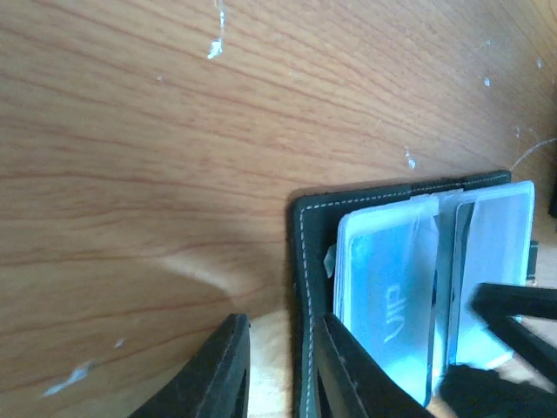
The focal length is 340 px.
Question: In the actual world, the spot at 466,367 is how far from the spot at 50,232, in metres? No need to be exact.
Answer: They're about 0.17 m apart.

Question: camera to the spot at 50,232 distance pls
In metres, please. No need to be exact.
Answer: Depth: 0.07 m.

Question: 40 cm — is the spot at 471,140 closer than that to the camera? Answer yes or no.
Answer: Yes.

